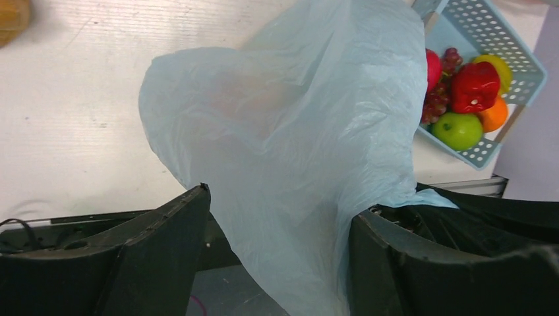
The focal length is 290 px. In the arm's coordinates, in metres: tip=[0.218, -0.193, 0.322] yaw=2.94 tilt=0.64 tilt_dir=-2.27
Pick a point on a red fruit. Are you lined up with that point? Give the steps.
Red fruit: pixel (434, 60)
Where the gripper would land if lowered straight down: (208, 107)
Gap right in the image ~ 0.345 m
Gap up in the image ~ 0.070 m
Image right, in the arm's axes = (cos(yaw), sin(yaw)) = (cos(2.94), sin(2.94)) = (-0.980, 0.200)
Image up, in the arm's axes = (-sin(yaw), cos(yaw)) = (-0.200, -0.980)
Move = gap right * image right + gap up * image up = 0.345 * (-0.980, 0.200) + 0.070 * (-0.200, -0.980) = (-0.352, 0.000) m
Goal = tip + move = (0.218, -0.193) + (-0.352, 0.000) = (-0.134, -0.193) m
Length of the move = sqrt((-0.352)**2 + 0.000**2) = 0.352 m
Lined up (within 0.02 m)? 0.352 >= 0.02, so no
